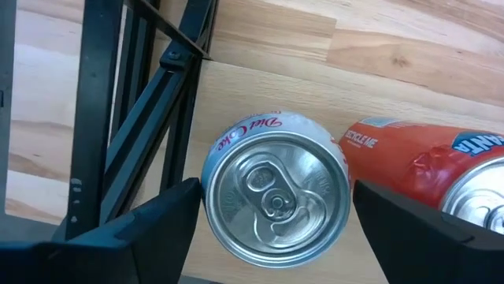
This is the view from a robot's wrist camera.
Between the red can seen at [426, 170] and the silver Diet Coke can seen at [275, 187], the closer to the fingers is the silver Diet Coke can.
